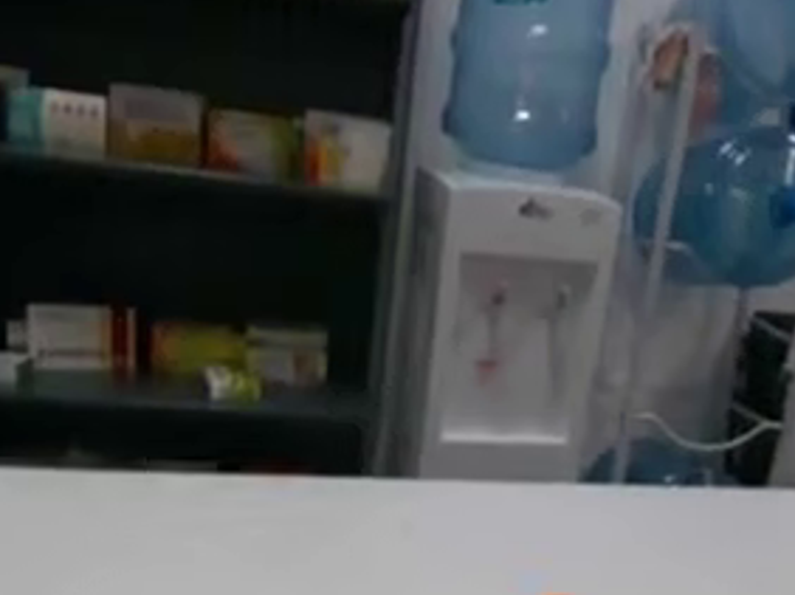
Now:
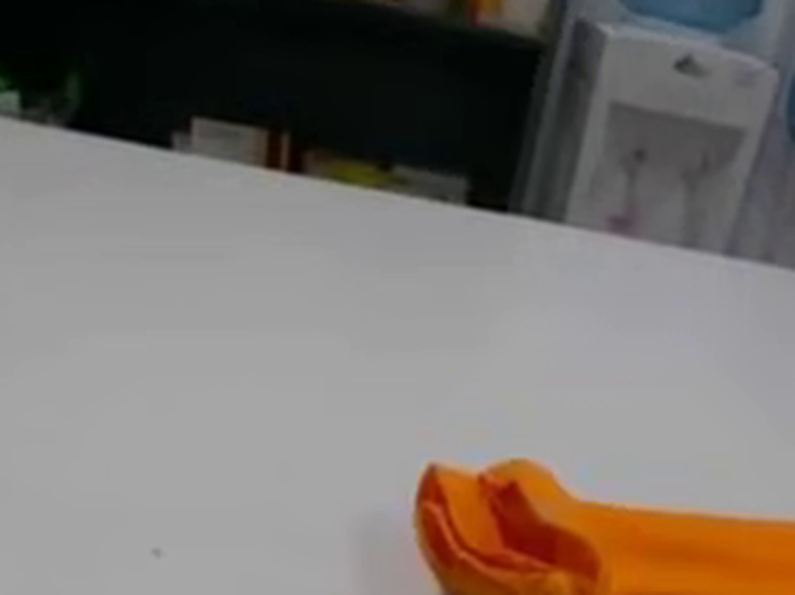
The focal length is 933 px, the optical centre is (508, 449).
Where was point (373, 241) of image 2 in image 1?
[227, 564]
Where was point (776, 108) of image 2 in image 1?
[623, 239]
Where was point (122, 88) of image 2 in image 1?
out of view
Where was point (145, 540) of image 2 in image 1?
out of view
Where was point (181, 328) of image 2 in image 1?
out of view
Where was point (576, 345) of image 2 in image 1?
out of view
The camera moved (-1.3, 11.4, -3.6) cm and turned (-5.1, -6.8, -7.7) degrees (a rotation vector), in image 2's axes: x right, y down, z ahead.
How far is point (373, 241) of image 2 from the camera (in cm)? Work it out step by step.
Match in image 1: (227, 564)
Lens distortion: small
Without the rotation = (227, 564) rotated by (5.1, 6.8, 7.7) degrees = (338, 448)
Disparity in y = 448 - 241 = 207 px
Pixels from centre = 448 - 449 = -1 px
Depth = (focal length * move down - pixels from centre * move ahead) / disparity = (933 * 11.4 - (-1) * (-3.6)) / 207 = (10636.2 - 3.6) / 207 = 10632.6 / 207 = 51.4 cm
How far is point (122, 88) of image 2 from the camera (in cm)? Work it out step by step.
Match in image 1: out of view, so can't triangulate
Estimated depth ~ 172.0 cm
